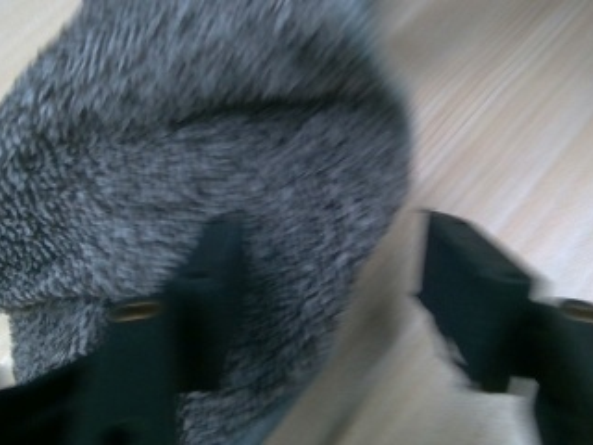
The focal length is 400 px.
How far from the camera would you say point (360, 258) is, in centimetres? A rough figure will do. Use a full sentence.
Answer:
The distance between the lens and point (360, 258) is 11 centimetres.
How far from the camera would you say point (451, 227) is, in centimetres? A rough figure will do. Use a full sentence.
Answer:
The distance between the lens and point (451, 227) is 9 centimetres.
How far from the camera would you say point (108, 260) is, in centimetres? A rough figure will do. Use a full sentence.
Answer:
The distance between the lens and point (108, 260) is 11 centimetres.
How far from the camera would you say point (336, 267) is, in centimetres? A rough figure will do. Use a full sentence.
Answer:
The distance between the lens and point (336, 267) is 11 centimetres.
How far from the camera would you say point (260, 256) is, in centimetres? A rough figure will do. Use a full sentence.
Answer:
The distance between the lens and point (260, 256) is 11 centimetres.
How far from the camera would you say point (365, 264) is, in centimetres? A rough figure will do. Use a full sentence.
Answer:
The distance between the lens and point (365, 264) is 12 centimetres.
